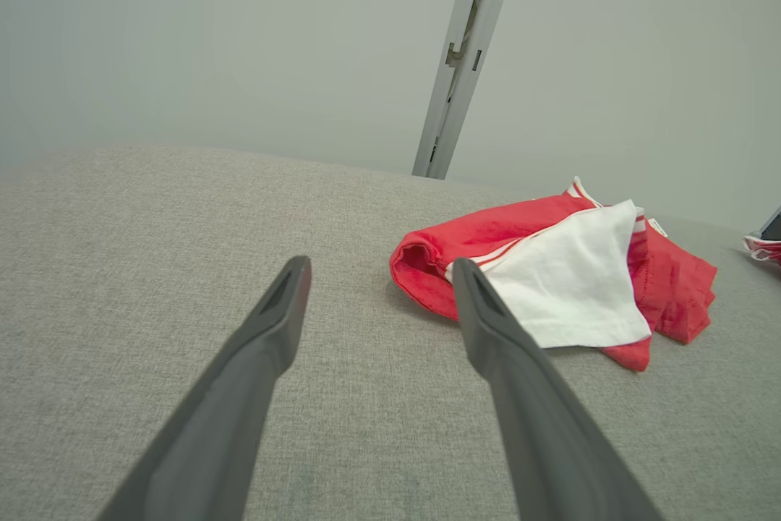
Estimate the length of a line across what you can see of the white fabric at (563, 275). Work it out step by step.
Physical span ≈ 8.1 cm
Edge pixels: (553, 226), (579, 345)
Apparent span = √((579 - 553)² + (345 - 226)²) = 122 px
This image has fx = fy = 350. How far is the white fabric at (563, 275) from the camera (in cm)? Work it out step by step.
Depth = focal length · physical span / apparent span = 350 · 8.1 / 122 = 23.2 cm
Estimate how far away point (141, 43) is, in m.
0.577
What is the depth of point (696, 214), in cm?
87.7
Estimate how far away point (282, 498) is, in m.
0.150
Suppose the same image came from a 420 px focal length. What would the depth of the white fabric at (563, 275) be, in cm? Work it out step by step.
Depth = focal length · physical span / apparent span = 420 · 8.1 / 122 = 27.9 cm
